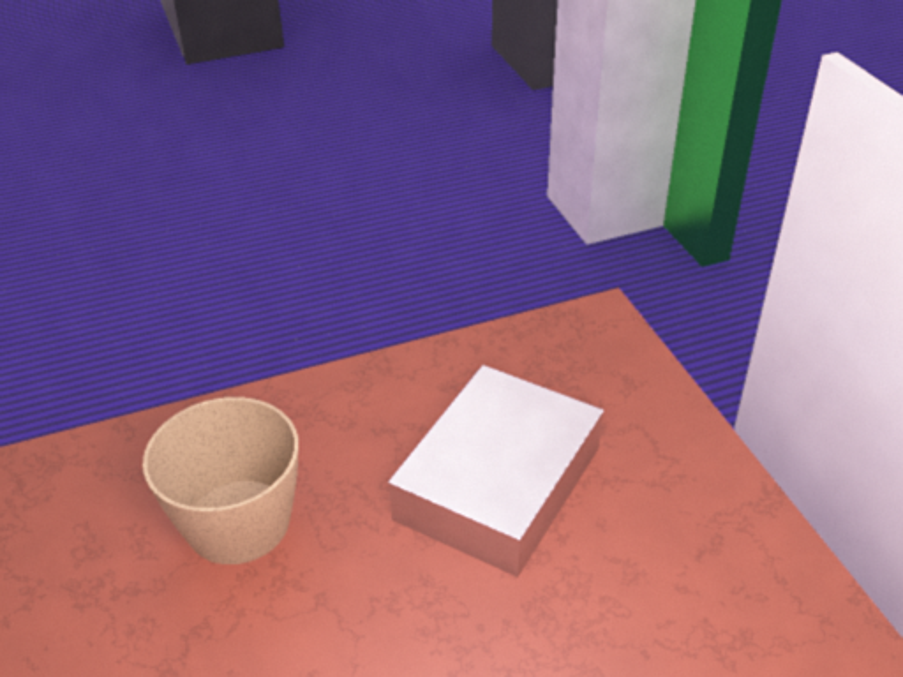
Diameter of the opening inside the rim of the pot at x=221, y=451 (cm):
13.6
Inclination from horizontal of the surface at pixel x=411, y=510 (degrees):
90
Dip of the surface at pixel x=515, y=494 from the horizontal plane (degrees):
0
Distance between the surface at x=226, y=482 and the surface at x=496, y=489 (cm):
28.5
